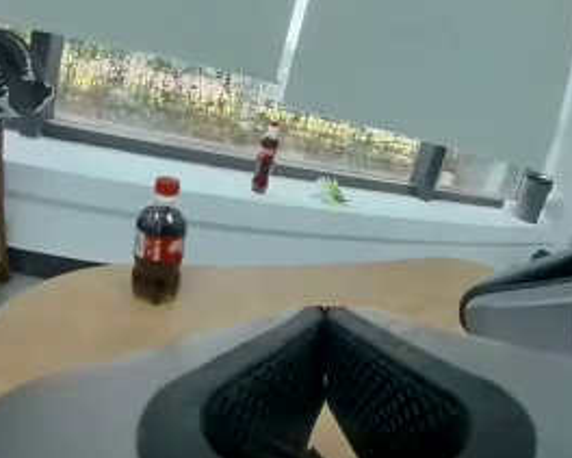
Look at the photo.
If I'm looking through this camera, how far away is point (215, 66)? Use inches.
40 in
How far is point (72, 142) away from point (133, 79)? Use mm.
324 mm
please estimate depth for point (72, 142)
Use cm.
108 cm
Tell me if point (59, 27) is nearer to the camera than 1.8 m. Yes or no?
yes
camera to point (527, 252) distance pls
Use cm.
169 cm
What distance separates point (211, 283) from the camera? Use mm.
497 mm
